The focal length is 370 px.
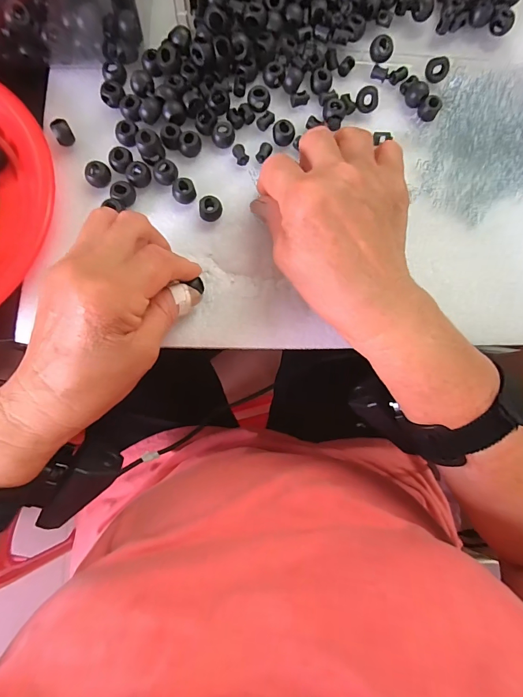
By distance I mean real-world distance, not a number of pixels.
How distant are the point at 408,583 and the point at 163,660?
0.126m

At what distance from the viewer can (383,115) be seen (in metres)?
0.297

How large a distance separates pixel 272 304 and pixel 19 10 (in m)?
0.269

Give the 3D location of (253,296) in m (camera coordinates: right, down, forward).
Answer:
(-0.006, -0.039, 0.272)

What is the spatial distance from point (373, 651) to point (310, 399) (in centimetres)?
31.8

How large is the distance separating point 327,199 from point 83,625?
252mm

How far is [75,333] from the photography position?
18.5 centimetres

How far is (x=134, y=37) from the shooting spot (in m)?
0.278

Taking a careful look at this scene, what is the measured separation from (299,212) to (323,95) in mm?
161

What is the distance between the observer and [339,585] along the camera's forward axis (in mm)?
195

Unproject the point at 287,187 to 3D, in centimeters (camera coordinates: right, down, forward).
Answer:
(1.4, -9.0, 20.5)

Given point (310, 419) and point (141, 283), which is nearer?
point (141, 283)

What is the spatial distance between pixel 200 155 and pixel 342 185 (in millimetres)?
143

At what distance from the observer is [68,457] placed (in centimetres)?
24.9

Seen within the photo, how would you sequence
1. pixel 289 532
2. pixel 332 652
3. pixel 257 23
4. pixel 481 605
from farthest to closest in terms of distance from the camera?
1. pixel 257 23
2. pixel 289 532
3. pixel 481 605
4. pixel 332 652

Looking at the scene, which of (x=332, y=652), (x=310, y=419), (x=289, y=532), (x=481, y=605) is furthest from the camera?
(x=310, y=419)

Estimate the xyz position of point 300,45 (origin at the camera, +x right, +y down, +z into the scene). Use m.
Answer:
(0.031, -0.241, 0.292)

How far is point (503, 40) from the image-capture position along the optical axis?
31.1 cm

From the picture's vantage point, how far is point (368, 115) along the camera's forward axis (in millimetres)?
297

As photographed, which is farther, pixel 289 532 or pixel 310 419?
pixel 310 419

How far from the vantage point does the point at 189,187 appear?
269mm

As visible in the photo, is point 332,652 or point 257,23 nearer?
point 332,652

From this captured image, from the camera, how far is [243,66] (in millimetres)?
289
